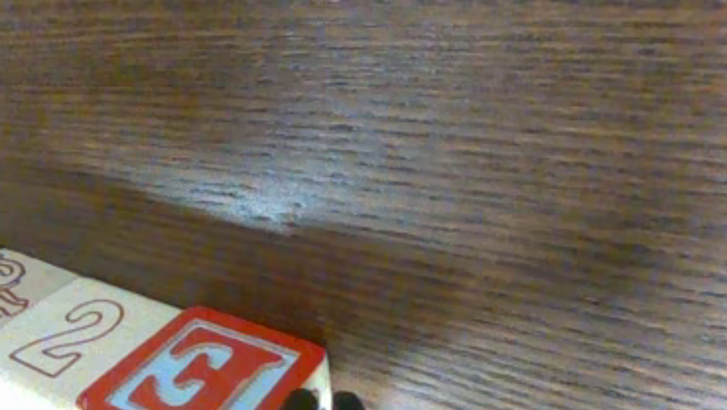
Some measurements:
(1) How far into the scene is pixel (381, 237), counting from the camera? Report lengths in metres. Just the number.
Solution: 0.092
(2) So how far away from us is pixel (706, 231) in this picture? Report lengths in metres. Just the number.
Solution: 0.071
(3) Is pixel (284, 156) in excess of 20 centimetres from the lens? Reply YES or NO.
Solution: NO
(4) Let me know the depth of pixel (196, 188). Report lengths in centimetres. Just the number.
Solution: 10.5
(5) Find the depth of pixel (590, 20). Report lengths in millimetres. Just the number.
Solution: 67
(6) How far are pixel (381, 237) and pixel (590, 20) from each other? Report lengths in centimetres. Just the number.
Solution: 4.0
